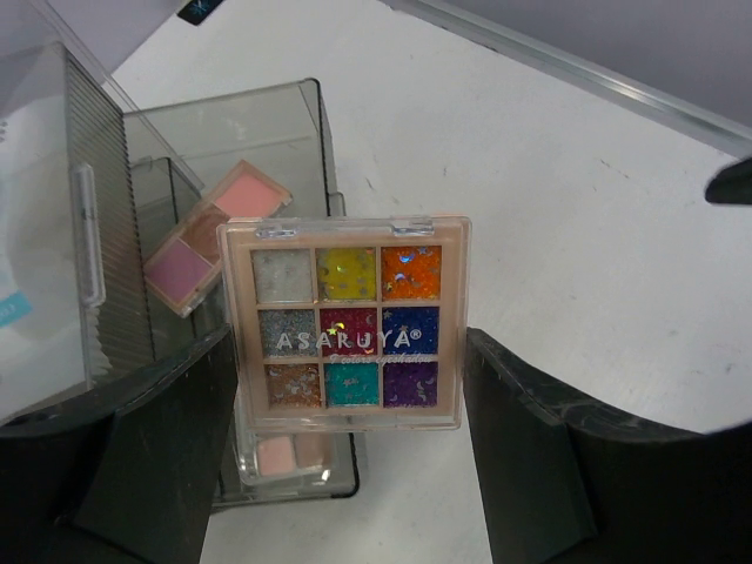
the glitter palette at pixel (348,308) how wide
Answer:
7.2 centimeters or so.
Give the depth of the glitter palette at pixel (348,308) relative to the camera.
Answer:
I'd estimate 14.3 centimeters.
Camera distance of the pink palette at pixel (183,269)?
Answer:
29.3 centimeters, roughly.
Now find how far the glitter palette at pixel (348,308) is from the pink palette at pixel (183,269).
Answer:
The distance is about 18.7 centimeters.
